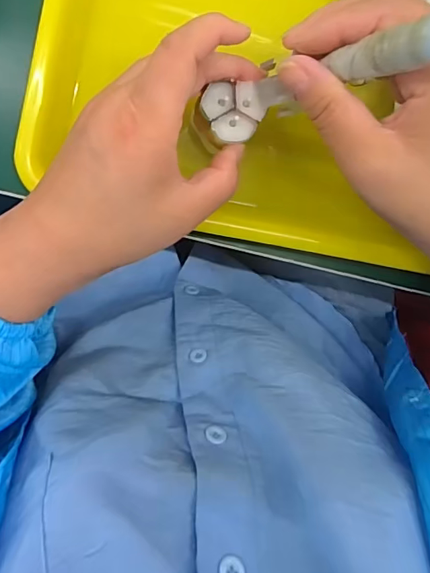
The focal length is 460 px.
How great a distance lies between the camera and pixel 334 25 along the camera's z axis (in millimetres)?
177

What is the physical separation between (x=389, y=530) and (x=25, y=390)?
213mm

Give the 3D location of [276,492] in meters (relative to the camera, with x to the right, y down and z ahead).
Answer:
(0.033, 0.102, 0.262)

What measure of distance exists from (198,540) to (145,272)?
0.849ft

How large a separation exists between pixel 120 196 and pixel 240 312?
201 mm

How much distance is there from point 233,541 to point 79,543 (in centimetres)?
7.4

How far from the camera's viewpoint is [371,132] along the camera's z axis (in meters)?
0.18

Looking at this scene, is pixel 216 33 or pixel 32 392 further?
pixel 32 392

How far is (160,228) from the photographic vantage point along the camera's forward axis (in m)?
0.22

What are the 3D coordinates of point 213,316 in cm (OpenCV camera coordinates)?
(0.0, 1.9, 38.5)

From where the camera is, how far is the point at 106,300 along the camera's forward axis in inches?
17.61

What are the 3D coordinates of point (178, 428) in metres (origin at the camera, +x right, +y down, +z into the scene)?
(-0.021, 0.080, 0.299)

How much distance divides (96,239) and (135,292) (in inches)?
9.53

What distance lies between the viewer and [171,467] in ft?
0.84

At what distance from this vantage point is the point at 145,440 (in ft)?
0.88

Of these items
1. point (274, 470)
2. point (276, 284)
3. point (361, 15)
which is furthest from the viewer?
point (276, 284)

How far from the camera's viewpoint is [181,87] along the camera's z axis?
18.8 centimetres

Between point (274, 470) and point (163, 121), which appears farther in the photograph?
point (274, 470)

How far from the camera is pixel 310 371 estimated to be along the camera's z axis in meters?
0.33

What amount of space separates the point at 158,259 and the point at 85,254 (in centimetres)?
23.7

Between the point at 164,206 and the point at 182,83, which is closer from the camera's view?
the point at 182,83

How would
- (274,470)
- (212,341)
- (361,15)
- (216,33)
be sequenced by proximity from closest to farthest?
(361,15), (216,33), (274,470), (212,341)

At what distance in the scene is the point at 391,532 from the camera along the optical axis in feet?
0.74
